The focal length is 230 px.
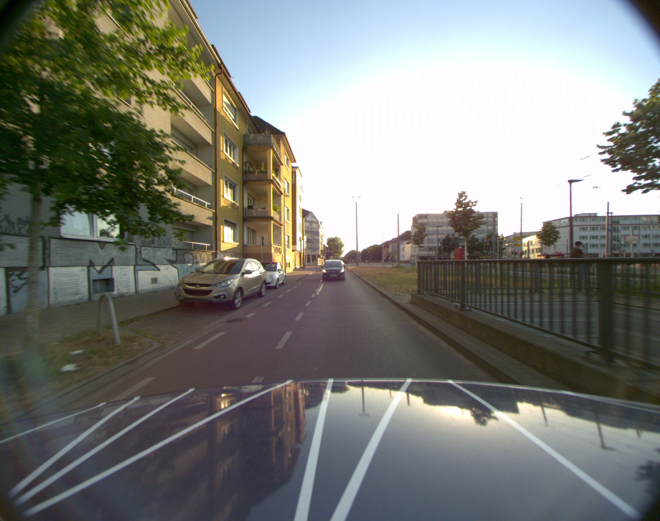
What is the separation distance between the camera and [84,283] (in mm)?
7670

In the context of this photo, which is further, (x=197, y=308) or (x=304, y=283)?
(x=304, y=283)

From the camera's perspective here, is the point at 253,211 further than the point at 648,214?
No

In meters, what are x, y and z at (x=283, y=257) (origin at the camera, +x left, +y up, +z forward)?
(5.18, 0.62, 25.24)

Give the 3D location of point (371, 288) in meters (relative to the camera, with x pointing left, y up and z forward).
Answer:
(-2.27, -1.44, 13.23)

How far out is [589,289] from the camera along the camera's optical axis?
89.9 inches

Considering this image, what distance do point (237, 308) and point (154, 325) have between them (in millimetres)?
2188

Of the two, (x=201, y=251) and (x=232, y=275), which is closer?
(x=232, y=275)

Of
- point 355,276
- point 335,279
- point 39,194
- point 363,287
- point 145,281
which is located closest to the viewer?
point 39,194

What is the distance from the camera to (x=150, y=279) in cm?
1041

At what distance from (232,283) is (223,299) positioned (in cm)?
64

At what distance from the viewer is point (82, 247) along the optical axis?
757 centimetres

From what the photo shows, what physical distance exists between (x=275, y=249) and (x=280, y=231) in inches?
133

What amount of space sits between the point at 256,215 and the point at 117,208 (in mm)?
18570

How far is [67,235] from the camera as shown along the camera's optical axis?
7.42 meters

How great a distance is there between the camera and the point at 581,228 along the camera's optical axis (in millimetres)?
77159

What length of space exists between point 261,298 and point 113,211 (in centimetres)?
703

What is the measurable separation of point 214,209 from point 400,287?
13214 millimetres

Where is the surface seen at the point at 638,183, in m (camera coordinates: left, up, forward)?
(-8.69, 2.26, 6.56)

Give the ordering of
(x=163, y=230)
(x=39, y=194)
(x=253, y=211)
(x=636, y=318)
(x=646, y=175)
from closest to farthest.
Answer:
(x=39, y=194)
(x=163, y=230)
(x=636, y=318)
(x=646, y=175)
(x=253, y=211)

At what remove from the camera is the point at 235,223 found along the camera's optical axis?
1910 cm

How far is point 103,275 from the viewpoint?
8301mm

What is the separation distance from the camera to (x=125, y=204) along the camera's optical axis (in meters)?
4.23
